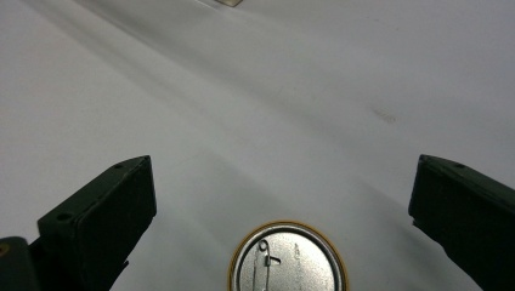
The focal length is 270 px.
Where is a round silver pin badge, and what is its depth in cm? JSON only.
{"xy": [288, 257], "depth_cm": 10.1}
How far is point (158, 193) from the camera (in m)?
0.12
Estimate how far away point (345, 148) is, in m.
0.12
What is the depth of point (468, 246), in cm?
6.7
